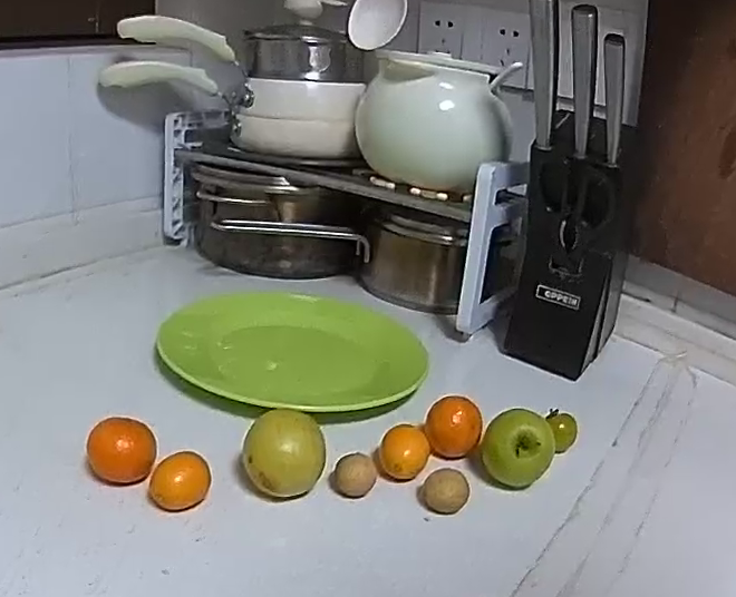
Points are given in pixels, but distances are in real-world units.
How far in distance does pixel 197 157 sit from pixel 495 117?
34.0 centimetres

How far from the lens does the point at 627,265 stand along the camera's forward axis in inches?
27.88

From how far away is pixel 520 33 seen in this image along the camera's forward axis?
76.1 cm

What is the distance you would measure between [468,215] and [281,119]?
0.24m

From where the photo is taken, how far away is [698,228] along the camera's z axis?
682 millimetres

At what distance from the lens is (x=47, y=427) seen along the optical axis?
1.383 ft

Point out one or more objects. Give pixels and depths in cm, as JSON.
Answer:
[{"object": "green apple", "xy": [517, 448], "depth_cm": 43.3}, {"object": "yellow-green pear-like fruit", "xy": [283, 453], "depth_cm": 37.9}, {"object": "green plate", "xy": [291, 353], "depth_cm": 57.6}, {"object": "knife block", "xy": [568, 286], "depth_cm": 62.1}, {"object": "pot rack", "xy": [491, 241], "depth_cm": 65.6}]

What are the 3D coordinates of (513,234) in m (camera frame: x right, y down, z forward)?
(0.154, -0.069, 0.707)

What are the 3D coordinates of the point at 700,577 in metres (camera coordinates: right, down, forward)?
(0.228, 0.161, 0.384)

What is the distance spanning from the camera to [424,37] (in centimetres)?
82.2

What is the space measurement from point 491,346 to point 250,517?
36.4 centimetres

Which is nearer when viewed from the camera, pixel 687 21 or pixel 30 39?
pixel 687 21

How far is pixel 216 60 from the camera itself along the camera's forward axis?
2.628 ft

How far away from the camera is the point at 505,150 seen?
2.153ft

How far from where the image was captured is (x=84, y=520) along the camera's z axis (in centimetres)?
34.1

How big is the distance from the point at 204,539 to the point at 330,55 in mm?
559

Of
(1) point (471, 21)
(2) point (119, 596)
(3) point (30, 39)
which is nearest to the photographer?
(2) point (119, 596)

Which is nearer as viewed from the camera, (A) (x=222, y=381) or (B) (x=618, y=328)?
(A) (x=222, y=381)
